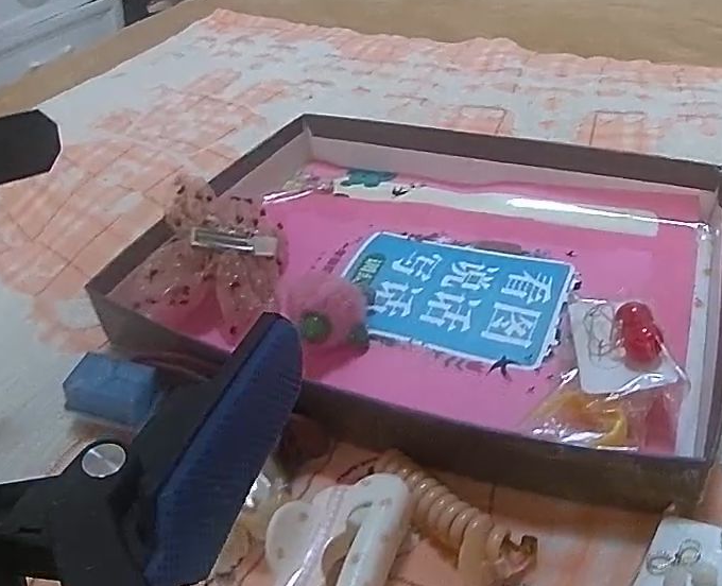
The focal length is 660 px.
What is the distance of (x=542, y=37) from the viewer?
67.8cm

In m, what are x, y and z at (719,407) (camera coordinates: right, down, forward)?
(0.128, 0.048, 0.214)

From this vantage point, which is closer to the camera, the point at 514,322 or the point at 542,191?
the point at 514,322

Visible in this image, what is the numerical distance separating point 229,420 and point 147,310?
25.2 centimetres

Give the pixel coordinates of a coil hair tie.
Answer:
[460, 523]

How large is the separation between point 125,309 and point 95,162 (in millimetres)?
261

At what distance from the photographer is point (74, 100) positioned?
25.07 inches

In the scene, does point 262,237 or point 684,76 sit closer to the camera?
point 262,237

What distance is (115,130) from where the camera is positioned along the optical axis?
0.571 m

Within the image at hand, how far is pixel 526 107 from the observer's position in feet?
1.672

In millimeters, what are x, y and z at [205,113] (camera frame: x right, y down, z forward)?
(-150, -157, 582)

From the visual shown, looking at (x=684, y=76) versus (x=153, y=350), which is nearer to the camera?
(x=153, y=350)

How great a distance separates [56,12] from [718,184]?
5.370ft

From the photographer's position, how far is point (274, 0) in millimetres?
914

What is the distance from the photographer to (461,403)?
28.6cm

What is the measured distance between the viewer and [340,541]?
215 millimetres

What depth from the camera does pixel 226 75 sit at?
2.150ft

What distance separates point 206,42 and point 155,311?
0.537 m
